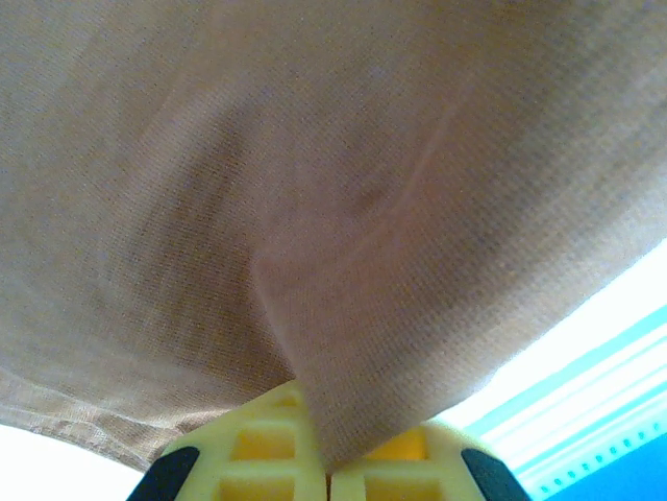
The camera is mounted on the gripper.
**Question:** I want to know how far the pants near column 314, row 209 is from the camera. Give it in millimetres. Just the number.
**Answer:** 98

**Question:** the depth at pixel column 198, row 180? Give it in millimetres. Just the number.
**Answer:** 102

**Question:** Camera distance of pixel column 74, row 199? Give it in millimetres. Just the number.
**Answer:** 109

**Question:** Work out which of pixel column 608, row 422 and pixel column 258, row 360 is closer to the camera.
**Answer:** pixel column 258, row 360

**Question:** How far does pixel column 119, row 51 lie from the point of view of this shot? Give it in millimetres. Just the number.
**Answer:** 97

**Question:** i need the depth for pixel column 200, row 138
Give it in millimetres. Just the number.
**Answer:** 97

